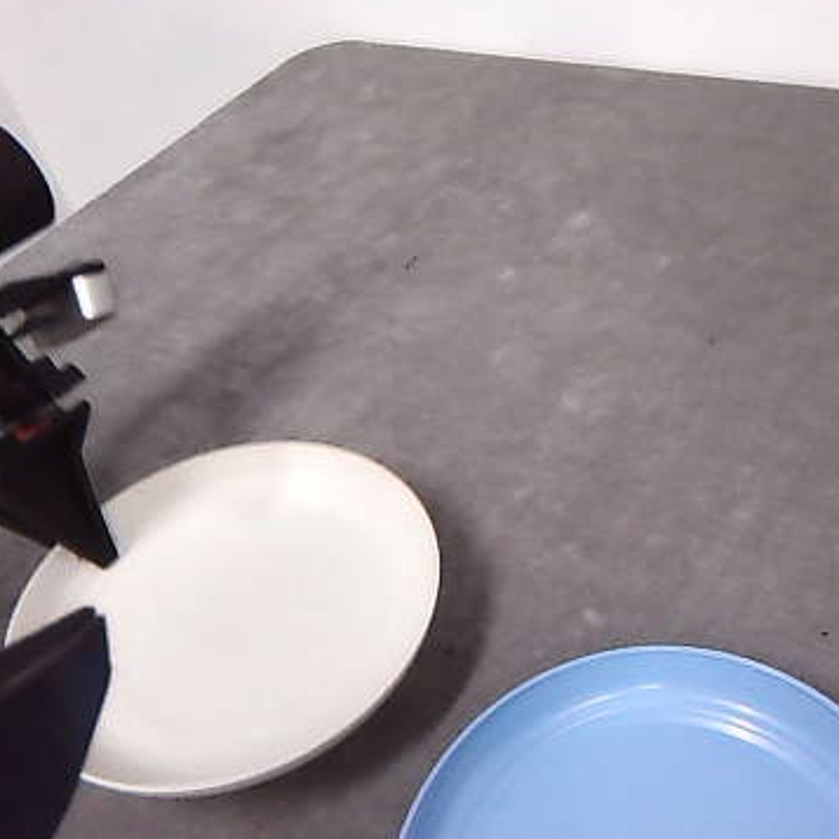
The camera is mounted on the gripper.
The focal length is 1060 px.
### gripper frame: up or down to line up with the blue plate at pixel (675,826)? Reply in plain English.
Move down.

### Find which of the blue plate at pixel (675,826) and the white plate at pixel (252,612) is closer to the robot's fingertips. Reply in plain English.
That's the blue plate.

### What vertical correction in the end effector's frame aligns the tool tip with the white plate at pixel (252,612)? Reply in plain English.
Move 21.9 cm down.

